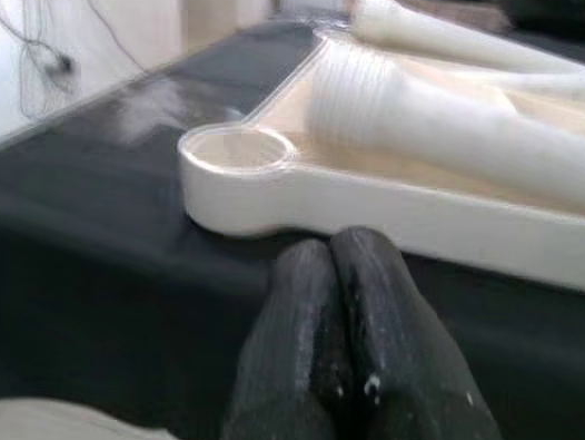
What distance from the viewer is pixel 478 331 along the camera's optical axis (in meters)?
0.163

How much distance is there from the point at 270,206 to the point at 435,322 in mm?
114

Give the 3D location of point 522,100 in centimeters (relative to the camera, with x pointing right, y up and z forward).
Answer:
(16.9, 8.8, 32.8)

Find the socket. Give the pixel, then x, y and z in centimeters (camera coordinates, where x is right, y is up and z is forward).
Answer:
(238, 150), at (-2.4, 3.0, 19.7)

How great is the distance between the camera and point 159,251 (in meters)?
0.183

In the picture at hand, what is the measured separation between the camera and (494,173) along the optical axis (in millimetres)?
173

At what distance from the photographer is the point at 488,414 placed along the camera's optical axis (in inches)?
2.43

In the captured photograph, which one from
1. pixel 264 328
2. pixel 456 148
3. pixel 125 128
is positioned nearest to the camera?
pixel 264 328

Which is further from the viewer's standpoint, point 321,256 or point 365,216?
point 365,216

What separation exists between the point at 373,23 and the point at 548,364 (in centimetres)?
35.5

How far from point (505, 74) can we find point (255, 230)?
29.1 cm

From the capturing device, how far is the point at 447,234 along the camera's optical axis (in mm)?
173

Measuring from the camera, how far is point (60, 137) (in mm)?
255

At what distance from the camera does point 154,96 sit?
330 mm

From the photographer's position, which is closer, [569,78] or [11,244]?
[11,244]

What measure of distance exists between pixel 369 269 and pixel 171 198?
0.157 m

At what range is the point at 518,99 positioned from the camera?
329 millimetres

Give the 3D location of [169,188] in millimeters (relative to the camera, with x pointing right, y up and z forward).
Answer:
(-61, 15, 223)
